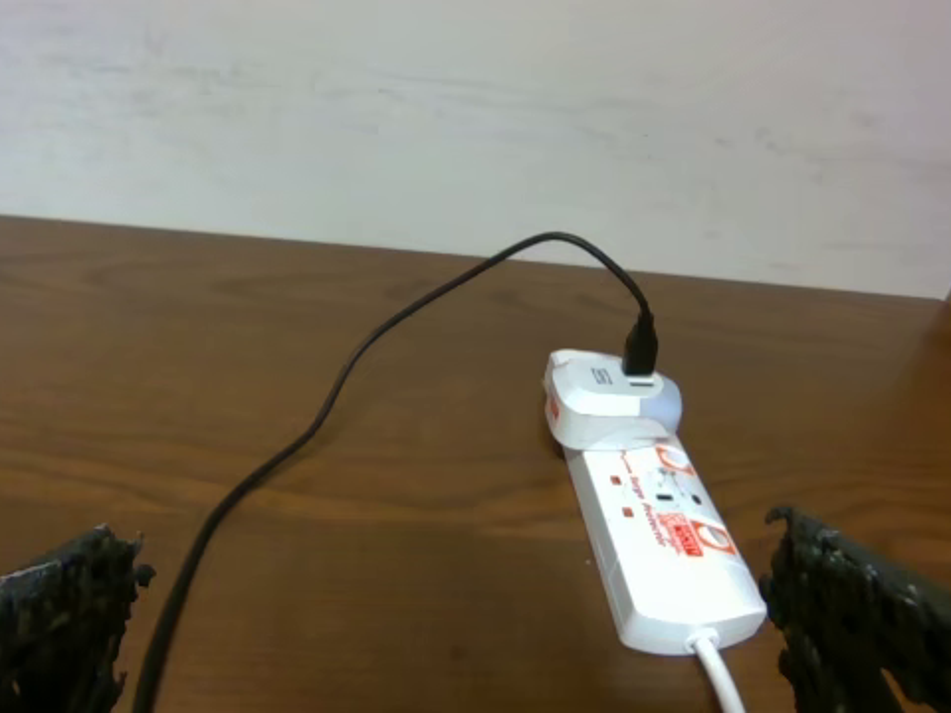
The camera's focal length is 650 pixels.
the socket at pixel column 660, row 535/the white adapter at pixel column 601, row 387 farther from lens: white adapter
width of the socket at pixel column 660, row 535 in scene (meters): 0.07
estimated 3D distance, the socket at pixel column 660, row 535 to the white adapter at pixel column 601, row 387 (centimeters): 8
